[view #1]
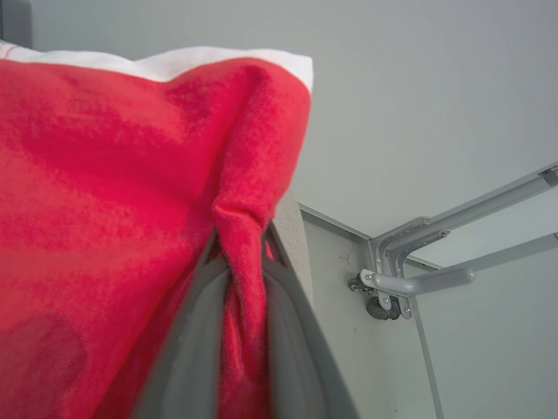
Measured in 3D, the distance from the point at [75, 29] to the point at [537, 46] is 759 mm.
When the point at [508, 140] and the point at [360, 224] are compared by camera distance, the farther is the point at [360, 224].
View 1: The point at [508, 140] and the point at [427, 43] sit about 327 mm from each other.
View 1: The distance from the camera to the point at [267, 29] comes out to 443 mm.
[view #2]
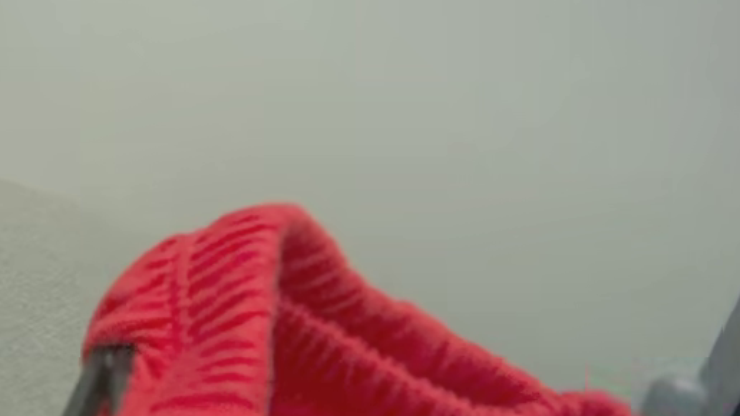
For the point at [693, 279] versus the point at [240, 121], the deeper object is the point at [240, 121].
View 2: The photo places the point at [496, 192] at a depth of 665 mm.
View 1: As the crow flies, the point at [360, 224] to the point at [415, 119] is 426 mm.
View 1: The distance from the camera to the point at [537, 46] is 504 mm.
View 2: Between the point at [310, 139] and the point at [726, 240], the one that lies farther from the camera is the point at [310, 139].
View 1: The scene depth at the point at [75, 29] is 408 mm.
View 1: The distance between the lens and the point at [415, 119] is 617 mm.
